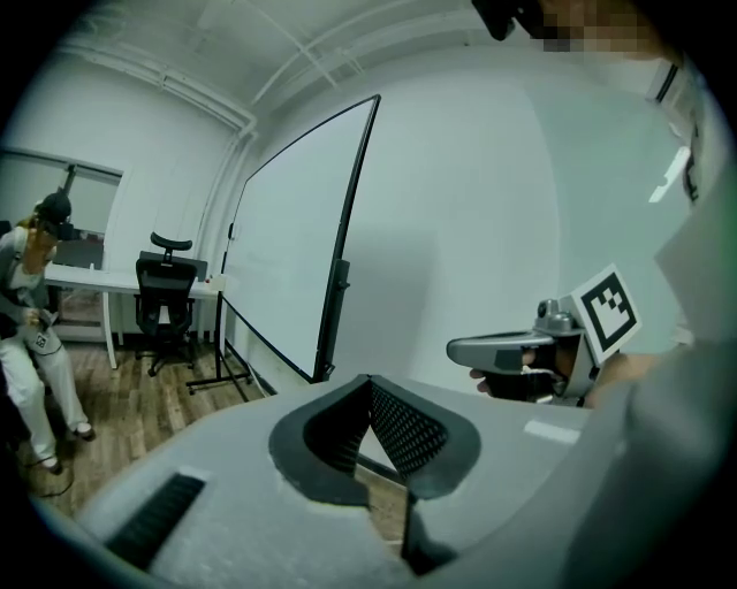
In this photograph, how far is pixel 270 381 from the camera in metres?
1.273

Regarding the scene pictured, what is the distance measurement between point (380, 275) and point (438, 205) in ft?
1.446

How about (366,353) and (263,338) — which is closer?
(263,338)

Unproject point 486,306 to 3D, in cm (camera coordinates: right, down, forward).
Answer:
(47.7, 5.9, 62.6)

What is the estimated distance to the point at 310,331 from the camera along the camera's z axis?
433mm

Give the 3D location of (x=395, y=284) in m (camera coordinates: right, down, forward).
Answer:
(0.128, -0.035, 0.819)

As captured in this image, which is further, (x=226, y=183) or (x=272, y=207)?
(x=226, y=183)

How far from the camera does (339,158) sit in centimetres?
44.0

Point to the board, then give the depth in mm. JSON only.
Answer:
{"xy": [293, 253], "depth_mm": 513}

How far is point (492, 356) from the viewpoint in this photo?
0.491 ft

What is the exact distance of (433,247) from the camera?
29.30 inches

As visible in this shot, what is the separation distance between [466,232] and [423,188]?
0.325 m

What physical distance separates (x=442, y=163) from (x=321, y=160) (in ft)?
2.072

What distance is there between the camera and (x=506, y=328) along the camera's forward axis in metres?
0.581

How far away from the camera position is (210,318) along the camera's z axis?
173.2cm

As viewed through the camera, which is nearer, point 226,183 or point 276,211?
point 276,211

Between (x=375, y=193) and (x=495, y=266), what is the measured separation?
28.30 inches

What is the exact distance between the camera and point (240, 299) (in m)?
0.783
